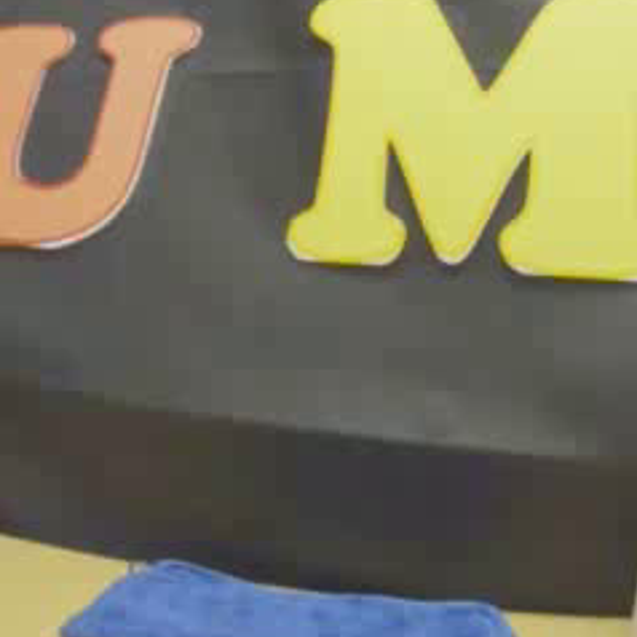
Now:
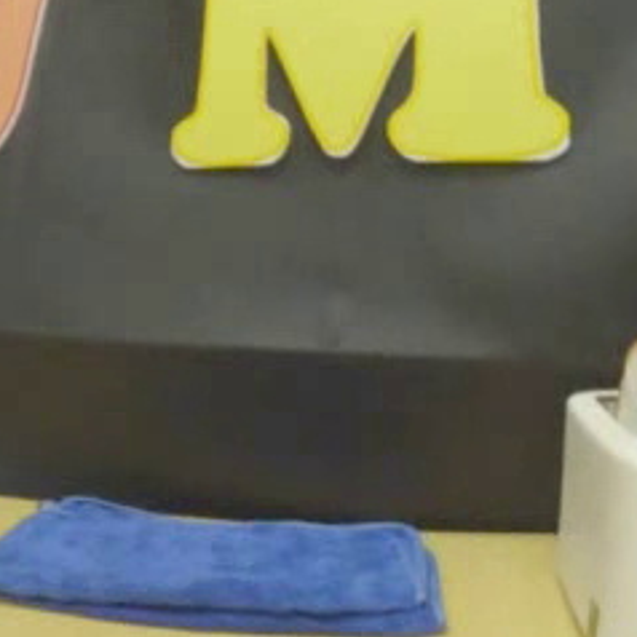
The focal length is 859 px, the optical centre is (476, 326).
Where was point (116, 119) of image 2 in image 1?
[232, 203]
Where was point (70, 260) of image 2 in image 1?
[180, 335]
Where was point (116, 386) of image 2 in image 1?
[216, 458]
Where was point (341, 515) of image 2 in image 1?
[427, 592]
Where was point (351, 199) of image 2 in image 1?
[459, 303]
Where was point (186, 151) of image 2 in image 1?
[302, 243]
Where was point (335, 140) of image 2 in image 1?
[449, 247]
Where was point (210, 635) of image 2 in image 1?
out of view
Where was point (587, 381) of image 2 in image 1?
out of view
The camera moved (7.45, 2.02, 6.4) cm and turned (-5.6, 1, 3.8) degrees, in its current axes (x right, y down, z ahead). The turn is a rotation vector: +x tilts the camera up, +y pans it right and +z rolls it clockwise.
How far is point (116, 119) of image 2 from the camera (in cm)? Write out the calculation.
Match in image 1: (232, 203)
Lens distortion: too large to triangulate
Depth by eye ≈ 75.1 cm
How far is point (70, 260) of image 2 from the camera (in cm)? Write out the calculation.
Match in image 1: (180, 335)
Lens distortion: too large to triangulate
Depth by eye ≈ 74.9 cm
